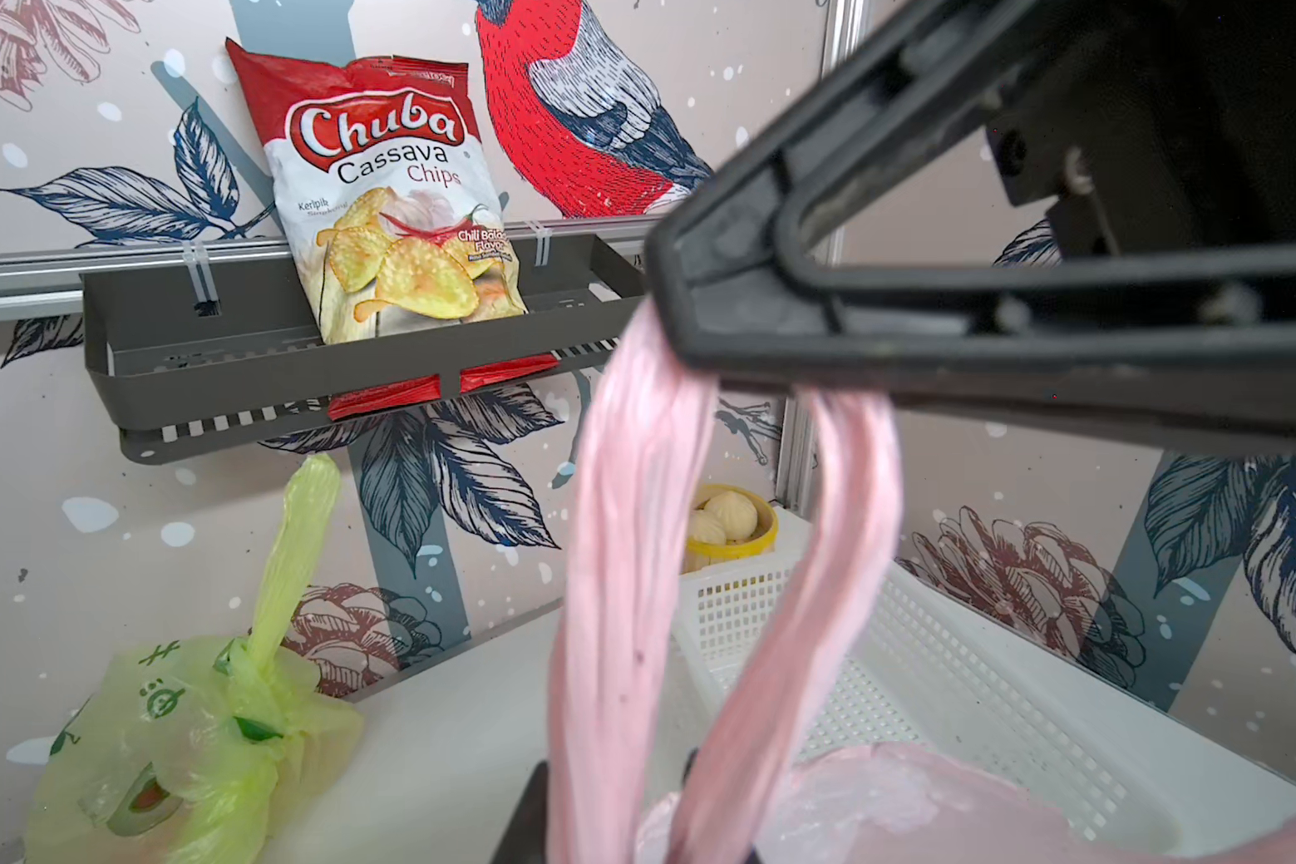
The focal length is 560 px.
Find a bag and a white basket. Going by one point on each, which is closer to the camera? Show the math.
Bag: at (204, 739), depth ~ 33.2 cm
White basket: at (919, 688), depth ~ 55.1 cm
Depths: 33.2 < 55.1
Closer to the camera: bag
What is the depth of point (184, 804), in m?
0.334
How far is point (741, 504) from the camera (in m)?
0.798
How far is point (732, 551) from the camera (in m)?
0.708
